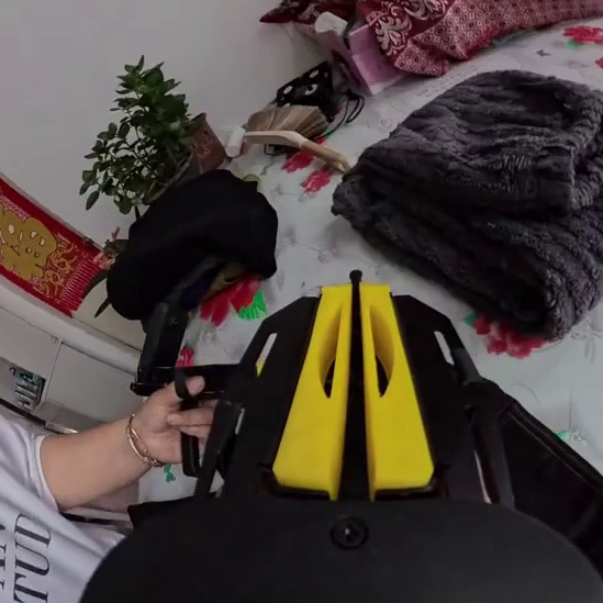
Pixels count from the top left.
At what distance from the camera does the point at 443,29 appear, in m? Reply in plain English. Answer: The z-distance from the camera to the point at 443,29 is 0.52 m.
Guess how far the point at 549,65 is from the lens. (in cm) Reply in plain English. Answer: From the lens, the point at 549,65 is about 39 cm away.
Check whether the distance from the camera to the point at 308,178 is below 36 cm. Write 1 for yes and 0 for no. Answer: 0
